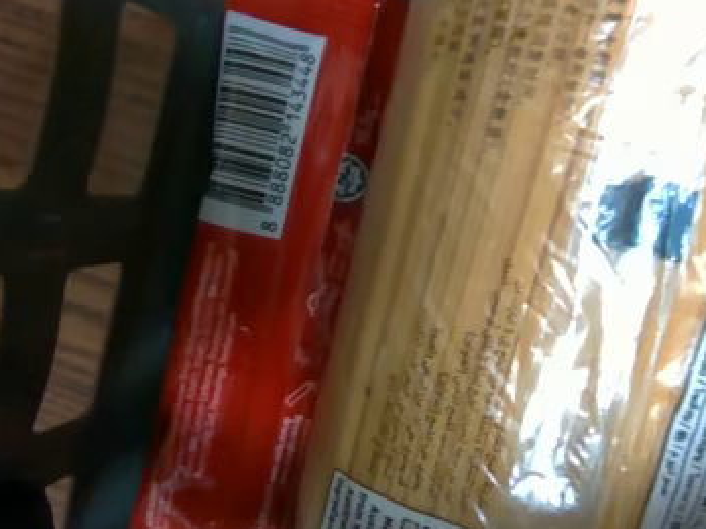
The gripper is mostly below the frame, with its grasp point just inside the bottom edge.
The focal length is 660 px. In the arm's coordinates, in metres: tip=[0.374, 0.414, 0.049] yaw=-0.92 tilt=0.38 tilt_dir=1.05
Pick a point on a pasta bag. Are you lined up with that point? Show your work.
Pasta bag: pixel (550, 281)
Spot straight below the gripper: (381, 516)
Offset right in the picture ≈ 0.022 m
Offset up in the picture ≈ 0.035 m
Picture right, in the arm's axes = (cos(yaw), sin(yaw)) = (cos(-0.92), sin(-0.92)) = (0.606, -0.796)
Picture up, in the arm's axes = (-sin(yaw), cos(yaw)) = (0.796, 0.606)
Move = offset right × picture right + offset up × picture up = 0.022 × (0.606, -0.796) + 0.035 × (0.796, 0.606) = (0.041, 0.004) m
New position = tip + move = (0.374, 0.414) + (0.041, 0.004) = (0.415, 0.418) m
Distance to move = √(0.041² + 0.004²) = 0.041 m
Lined up (within 0.02 m)? 0.041 ≥ 0.02, so no
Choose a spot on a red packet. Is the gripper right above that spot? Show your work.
Red packet: pixel (245, 322)
Spot straight below the gripper: (381, 516)
Offset right in the picture ≈ -0.026 m
Offset up in the picture ≈ 0.025 m
Picture right, in the arm's axes = (cos(yaw), sin(yaw)) = (cos(-0.92), sin(-0.92)) = (0.606, -0.796)
Picture up, in the arm's axes = (-sin(yaw), cos(yaw)) = (0.796, 0.606)
Move = offset right × picture right + offset up × picture up = -0.026 × (0.606, -0.796) + 0.025 × (0.796, 0.606) = (0.004, 0.036) m
New position = tip + move = (0.374, 0.414) + (0.004, 0.036) = (0.378, 0.450) m
Distance to move = √(0.004² + 0.036²) = 0.036 m
Lined up (within 0.02 m)? 0.036 ≥ 0.02, so no
